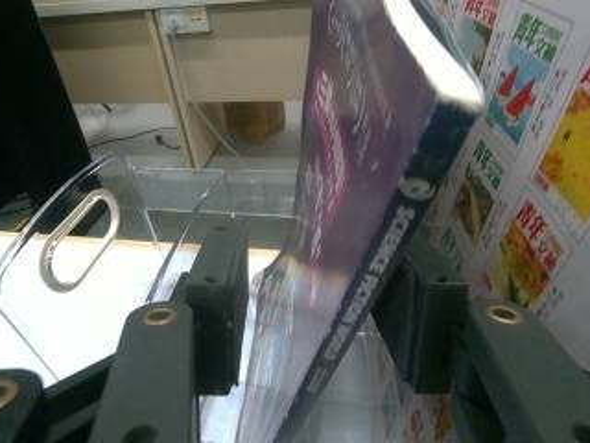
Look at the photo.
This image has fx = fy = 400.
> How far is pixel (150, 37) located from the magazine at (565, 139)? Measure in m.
1.58 m.
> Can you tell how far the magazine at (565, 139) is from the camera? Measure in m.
0.09 m.
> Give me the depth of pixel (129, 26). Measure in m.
1.39 m.
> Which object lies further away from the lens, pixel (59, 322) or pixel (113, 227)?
Pixel (59, 322).
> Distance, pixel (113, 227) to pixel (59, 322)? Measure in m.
0.13 m.
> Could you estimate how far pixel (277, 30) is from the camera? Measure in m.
1.34 m.
